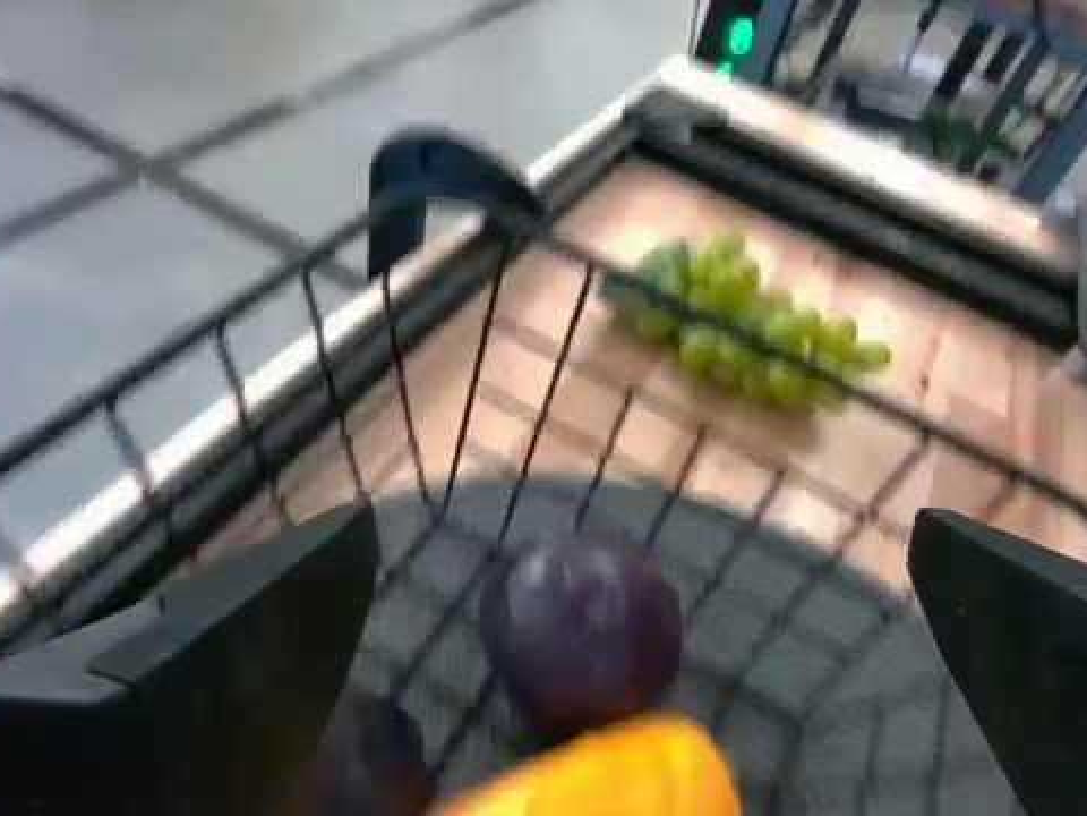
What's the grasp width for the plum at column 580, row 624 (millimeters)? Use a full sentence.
The plum at column 580, row 624 is roughly 57 mm across.
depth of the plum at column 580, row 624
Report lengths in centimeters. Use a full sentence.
Along the camera's viewing axis, the plum at column 580, row 624 is 20.2 cm out.
